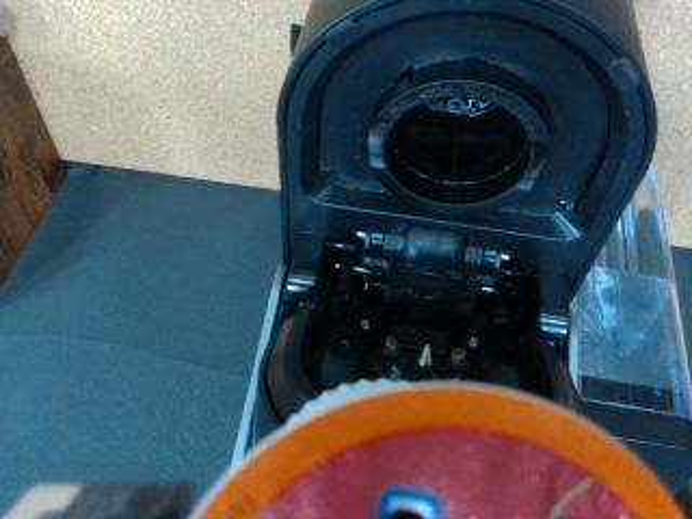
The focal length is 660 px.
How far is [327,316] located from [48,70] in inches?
17.76

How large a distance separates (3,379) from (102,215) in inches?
6.88

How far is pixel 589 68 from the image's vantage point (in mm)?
191

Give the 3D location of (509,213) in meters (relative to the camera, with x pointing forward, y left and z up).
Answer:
(0.246, -0.056, 0.017)

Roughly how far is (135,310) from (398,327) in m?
0.371

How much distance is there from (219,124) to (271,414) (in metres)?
0.438

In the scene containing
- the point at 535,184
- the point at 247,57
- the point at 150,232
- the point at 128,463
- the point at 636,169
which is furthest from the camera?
the point at 150,232

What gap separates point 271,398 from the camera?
20.4cm

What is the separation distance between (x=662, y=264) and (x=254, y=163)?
387 mm

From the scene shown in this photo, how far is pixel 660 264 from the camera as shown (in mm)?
353

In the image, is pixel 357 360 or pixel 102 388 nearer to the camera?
pixel 357 360

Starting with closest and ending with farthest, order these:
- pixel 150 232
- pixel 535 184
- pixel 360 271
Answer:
pixel 535 184, pixel 360 271, pixel 150 232

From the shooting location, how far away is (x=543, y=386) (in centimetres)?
22.3

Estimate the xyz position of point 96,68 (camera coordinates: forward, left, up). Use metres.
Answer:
(0.564, 0.221, 0.161)

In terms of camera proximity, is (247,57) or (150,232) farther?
(150,232)

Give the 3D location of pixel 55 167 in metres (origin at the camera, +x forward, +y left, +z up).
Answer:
(0.650, 0.295, 0.088)

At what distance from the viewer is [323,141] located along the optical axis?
0.764 feet

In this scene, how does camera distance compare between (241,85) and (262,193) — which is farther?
(262,193)

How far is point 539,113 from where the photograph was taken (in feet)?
0.660

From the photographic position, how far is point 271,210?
0.634 meters

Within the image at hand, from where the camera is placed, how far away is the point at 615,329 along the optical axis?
326 mm

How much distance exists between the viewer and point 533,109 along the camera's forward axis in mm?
199

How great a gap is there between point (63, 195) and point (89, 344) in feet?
0.598
